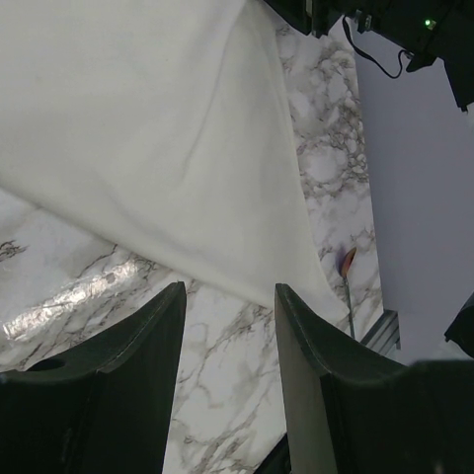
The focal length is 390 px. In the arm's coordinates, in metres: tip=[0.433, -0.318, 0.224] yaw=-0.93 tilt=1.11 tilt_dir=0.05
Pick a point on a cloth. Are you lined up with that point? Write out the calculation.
Cloth: at (134, 118)
Going straight down, the gripper lands at: (34, 260)
Offset right in the picture ≈ 0.081 m
Offset up in the picture ≈ 0.119 m
Picture right, in the arm's axes = (cos(yaw), sin(yaw)) = (cos(-0.93), sin(-0.93)) = (0.598, -0.802)
Picture up, in the arm's axes = (-sin(yaw), cos(yaw)) = (0.802, 0.598)
Move = offset right × picture right + offset up × picture up = 0.081 × (0.598, -0.802) + 0.119 × (0.802, 0.598) = (0.144, 0.006) m
Goal = tip + move = (0.433, -0.318) + (0.144, 0.006) = (0.577, -0.312) m
Distance to move = √(0.144² + 0.006²) = 0.144 m
Lined up (within 0.02 m)? 0.144 ≥ 0.02, so no
